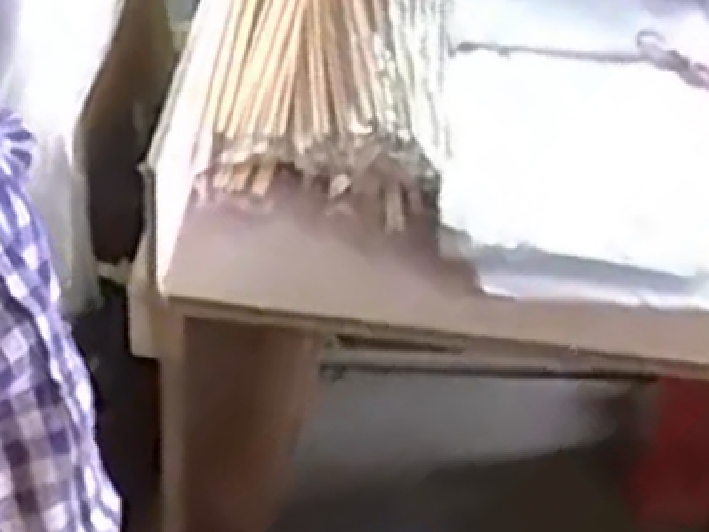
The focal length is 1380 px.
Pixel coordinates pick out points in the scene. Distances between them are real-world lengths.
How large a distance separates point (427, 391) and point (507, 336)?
0.679 m

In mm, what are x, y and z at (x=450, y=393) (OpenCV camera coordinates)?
(112, 150, 1631)

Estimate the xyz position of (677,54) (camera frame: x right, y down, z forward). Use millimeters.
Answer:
(254, -166, 1140)

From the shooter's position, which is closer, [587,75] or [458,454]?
[587,75]

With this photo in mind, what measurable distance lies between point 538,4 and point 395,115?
23.4 cm

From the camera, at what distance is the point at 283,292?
3.293ft

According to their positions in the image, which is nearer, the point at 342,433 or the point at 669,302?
the point at 669,302

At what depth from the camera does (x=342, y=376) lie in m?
1.621

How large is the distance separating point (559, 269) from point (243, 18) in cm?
33.8

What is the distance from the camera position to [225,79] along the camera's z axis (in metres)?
1.048

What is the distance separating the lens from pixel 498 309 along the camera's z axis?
3.210 feet

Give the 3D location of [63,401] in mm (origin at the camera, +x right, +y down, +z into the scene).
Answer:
(-71, 33, 331)

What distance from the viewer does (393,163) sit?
3.374ft

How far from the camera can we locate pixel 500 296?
982 millimetres

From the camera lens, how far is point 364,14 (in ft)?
3.791

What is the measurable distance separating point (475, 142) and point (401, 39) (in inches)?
4.02

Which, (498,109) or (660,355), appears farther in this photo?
(498,109)

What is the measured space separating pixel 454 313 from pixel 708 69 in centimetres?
30.6

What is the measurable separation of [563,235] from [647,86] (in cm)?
15.6

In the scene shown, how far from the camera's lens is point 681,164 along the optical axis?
1.068 m

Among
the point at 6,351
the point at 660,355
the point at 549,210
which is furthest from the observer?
the point at 549,210

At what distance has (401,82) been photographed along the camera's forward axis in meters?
1.076

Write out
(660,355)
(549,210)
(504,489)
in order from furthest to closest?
(504,489)
(549,210)
(660,355)
